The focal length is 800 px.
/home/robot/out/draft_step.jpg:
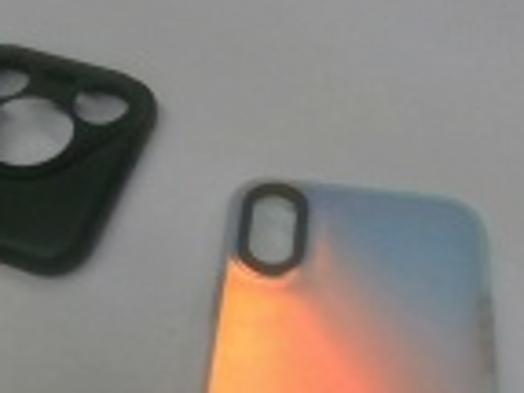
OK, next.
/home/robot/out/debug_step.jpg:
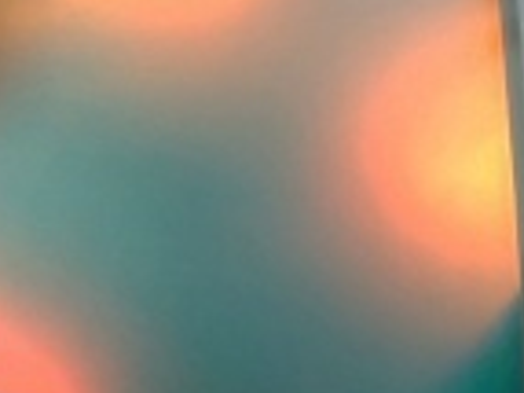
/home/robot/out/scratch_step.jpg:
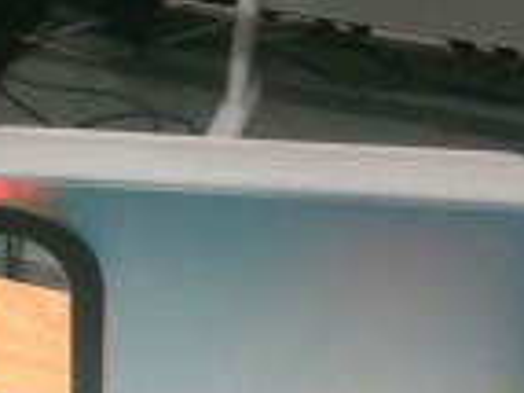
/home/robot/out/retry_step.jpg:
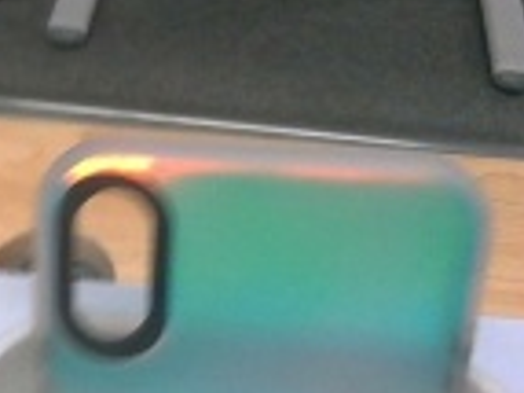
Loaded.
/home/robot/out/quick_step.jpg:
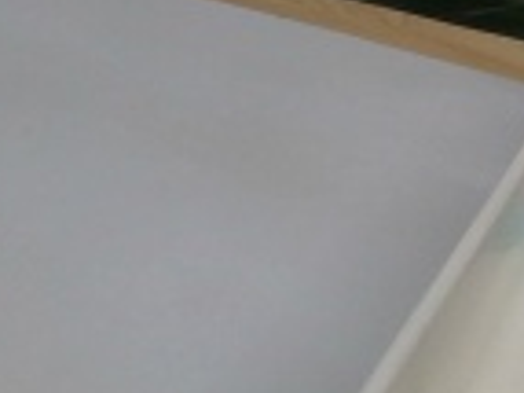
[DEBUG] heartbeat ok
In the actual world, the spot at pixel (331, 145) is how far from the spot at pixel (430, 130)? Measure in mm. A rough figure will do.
About 48 mm.
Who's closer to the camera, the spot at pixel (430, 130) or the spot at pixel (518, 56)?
The closer one is the spot at pixel (430, 130).
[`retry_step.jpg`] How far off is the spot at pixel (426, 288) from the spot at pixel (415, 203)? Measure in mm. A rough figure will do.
It comes to 15 mm.
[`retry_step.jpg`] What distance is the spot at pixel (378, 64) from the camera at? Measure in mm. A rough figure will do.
1421 mm, roughly.
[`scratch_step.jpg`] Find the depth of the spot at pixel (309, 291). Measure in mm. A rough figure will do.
The camera is 73 mm from the spot at pixel (309, 291).
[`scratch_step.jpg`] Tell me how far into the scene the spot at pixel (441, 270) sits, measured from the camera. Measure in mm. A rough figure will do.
It's roughly 73 mm from the lens.
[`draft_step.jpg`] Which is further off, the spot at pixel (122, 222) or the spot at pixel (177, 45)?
I'd go with the spot at pixel (177, 45).
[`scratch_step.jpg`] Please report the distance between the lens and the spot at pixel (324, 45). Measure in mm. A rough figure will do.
The camera is 2074 mm from the spot at pixel (324, 45).
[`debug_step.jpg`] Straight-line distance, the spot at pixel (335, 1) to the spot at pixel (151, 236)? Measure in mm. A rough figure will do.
I get 31 mm.
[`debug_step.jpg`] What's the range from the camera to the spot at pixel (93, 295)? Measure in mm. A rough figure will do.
The spot at pixel (93, 295) sits about 76 mm away.
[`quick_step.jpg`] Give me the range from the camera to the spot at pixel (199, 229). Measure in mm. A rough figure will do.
298 mm, roughly.
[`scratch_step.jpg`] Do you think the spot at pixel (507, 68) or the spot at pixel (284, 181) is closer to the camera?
It looks like the spot at pixel (284, 181) is nearer.
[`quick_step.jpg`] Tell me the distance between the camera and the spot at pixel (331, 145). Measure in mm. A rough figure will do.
Estimated at 355 mm.
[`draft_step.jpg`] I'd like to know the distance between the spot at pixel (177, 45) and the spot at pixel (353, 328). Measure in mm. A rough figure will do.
The distance is about 123 mm.
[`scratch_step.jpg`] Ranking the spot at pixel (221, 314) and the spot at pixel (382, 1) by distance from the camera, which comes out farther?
The spot at pixel (382, 1) is the more distant one.
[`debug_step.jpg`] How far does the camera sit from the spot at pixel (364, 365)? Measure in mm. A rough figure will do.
79 mm.
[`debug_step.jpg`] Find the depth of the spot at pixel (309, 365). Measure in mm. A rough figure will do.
About 78 mm from the camera.
